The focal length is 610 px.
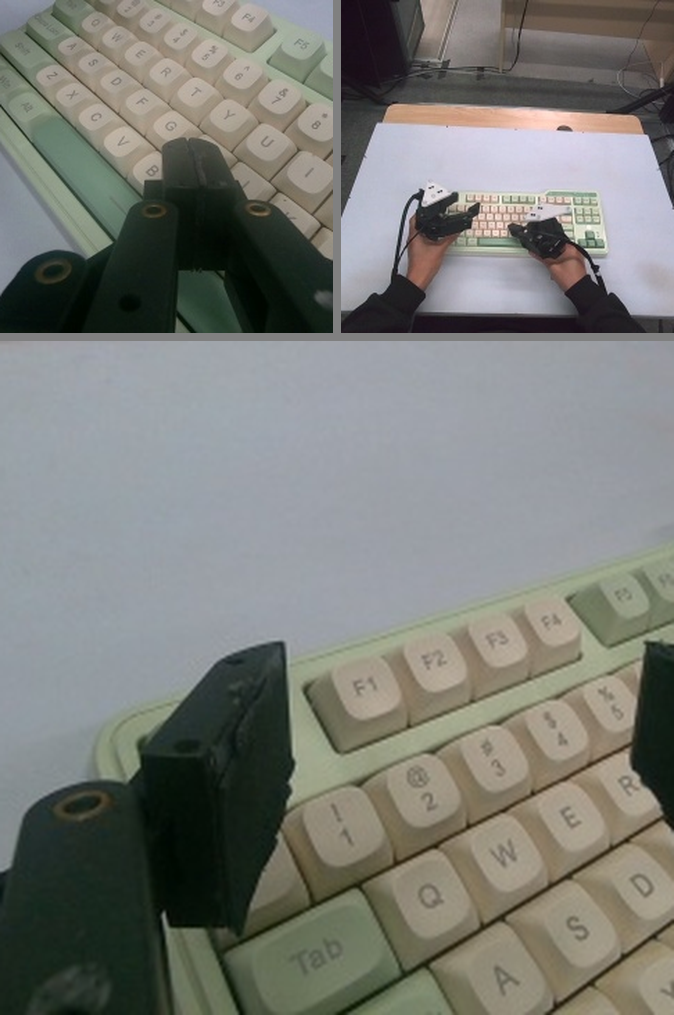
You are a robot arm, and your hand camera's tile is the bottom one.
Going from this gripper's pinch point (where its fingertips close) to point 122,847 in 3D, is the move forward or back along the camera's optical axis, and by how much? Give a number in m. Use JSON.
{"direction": "back", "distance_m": 0.046}

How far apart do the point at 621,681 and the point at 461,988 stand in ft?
0.28

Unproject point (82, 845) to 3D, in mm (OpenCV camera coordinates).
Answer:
(-26, 17, 65)

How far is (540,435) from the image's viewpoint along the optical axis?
0.969 feet

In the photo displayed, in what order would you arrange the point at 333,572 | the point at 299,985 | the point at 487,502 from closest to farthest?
the point at 299,985 < the point at 333,572 < the point at 487,502

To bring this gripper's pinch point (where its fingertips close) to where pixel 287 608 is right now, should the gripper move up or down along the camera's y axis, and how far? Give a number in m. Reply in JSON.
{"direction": "up", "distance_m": 0.025}

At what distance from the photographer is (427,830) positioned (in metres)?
0.12

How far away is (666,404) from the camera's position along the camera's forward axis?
0.34 meters

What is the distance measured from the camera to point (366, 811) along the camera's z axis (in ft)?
0.40

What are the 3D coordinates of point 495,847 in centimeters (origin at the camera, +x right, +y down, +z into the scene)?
(3.3, 3.5, 12.2)

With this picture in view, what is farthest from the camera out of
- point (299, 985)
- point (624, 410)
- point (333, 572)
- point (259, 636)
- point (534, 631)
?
point (624, 410)

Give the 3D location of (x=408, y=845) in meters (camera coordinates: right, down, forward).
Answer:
(0.015, 0.034, 0.123)

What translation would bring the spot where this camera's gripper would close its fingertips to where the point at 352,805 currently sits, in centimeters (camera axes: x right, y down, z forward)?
(-1.8, 2.3, 1.1)

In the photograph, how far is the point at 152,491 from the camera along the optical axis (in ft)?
0.76

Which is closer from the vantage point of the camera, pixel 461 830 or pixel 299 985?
pixel 299 985

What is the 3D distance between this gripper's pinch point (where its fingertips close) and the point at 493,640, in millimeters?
44

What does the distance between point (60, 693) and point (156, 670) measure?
0.082ft

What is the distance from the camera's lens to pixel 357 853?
0.383 feet

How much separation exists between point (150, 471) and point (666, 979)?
23.0 centimetres

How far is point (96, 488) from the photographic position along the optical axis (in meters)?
0.23

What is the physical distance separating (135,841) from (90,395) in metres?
0.26

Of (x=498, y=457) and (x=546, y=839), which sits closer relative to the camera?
(x=546, y=839)

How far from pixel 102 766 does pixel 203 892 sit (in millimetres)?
58

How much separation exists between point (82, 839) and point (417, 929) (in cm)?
6.8

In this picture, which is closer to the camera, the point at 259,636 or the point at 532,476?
the point at 259,636

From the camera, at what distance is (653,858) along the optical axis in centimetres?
12.5

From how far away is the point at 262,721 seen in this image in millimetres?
85
